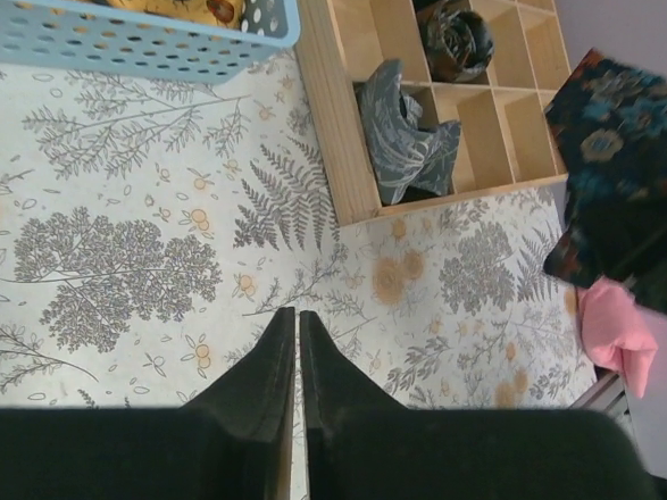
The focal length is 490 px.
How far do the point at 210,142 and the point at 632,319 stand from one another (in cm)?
59.6

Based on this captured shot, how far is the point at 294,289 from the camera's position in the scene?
1.294ft

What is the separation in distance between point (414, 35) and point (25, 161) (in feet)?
1.169

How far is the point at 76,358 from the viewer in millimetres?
282

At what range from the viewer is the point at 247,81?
0.394 meters

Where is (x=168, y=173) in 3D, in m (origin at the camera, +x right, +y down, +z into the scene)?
(-0.116, -0.054, 0.338)

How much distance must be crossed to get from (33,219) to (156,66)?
0.127m

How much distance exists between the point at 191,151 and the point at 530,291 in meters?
0.464

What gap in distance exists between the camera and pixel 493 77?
24.43 inches

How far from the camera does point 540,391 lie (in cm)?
61.0

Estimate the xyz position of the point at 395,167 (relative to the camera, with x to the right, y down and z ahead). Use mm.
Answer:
(47, -63, 379)

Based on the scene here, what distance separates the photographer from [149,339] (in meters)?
0.312

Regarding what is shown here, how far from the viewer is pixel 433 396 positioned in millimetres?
482

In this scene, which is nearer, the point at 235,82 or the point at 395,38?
the point at 235,82

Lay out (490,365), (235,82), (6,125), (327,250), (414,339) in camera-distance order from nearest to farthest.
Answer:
(6,125) < (235,82) < (327,250) < (414,339) < (490,365)

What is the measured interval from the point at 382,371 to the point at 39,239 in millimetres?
297

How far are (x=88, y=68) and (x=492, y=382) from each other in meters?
0.490

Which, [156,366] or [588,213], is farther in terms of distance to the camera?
[588,213]

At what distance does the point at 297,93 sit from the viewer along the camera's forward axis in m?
0.426

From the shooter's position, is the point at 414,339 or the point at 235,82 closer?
the point at 235,82

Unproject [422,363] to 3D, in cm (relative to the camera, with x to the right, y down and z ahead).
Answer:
(8.5, 11.0, 47.8)

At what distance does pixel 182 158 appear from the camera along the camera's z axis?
1.137ft

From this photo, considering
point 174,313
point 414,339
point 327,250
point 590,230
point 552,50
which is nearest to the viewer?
point 174,313
